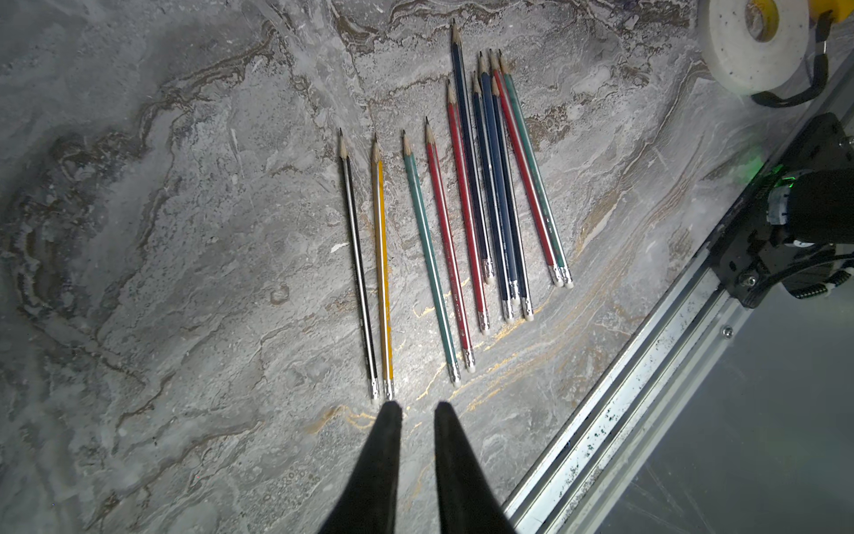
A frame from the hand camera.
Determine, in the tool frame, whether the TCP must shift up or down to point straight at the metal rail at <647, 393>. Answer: down
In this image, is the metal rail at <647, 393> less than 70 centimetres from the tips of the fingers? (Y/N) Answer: Y
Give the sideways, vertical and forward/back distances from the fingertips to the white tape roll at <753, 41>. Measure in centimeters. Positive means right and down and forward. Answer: +30.7, -12.6, +26.4
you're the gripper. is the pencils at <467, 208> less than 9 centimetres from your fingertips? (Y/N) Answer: N
